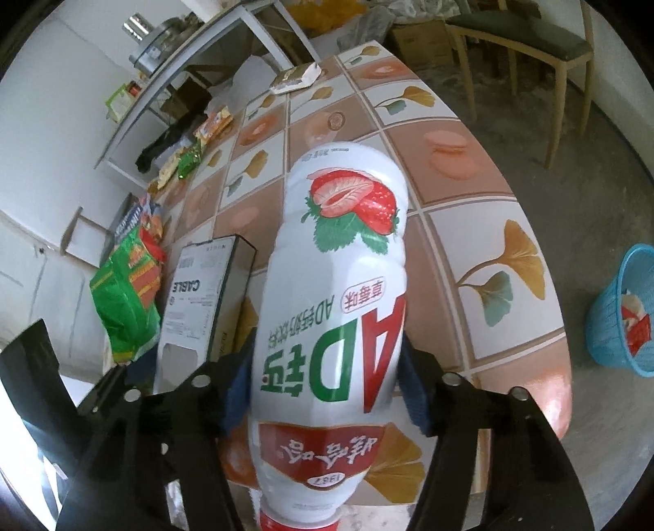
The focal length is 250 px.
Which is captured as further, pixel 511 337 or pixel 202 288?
pixel 202 288

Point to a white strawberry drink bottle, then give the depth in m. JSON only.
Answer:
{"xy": [339, 294], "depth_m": 0.084}

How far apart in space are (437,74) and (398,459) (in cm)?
141.3

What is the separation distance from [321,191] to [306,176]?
1.4cm

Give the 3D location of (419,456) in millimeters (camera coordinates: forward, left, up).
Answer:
(90, -46, -89)

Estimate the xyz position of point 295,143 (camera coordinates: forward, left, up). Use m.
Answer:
(0.246, 0.031, 0.136)

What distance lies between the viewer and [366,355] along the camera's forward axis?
0.266 feet

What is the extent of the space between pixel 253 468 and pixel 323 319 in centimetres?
13.2

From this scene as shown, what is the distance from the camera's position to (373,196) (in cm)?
10.0

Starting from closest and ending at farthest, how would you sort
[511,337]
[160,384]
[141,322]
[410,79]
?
[511,337] → [160,384] → [410,79] → [141,322]

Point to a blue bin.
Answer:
[625, 310]

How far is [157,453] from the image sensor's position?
0.05m

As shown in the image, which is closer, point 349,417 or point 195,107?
point 349,417

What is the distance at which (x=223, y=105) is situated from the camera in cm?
43.1

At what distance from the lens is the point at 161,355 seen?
170mm

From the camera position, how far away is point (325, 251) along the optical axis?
90 mm

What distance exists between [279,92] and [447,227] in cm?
37.0

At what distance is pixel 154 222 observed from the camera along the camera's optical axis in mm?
328

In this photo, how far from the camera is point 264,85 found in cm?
108.7
